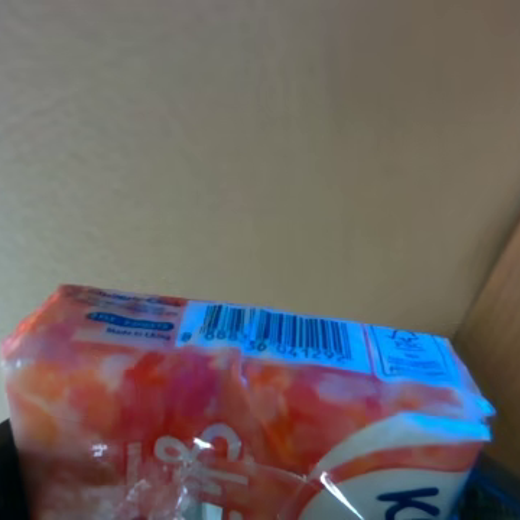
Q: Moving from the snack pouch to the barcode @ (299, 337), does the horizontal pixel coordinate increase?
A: yes
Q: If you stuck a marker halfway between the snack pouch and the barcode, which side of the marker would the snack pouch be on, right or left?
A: left
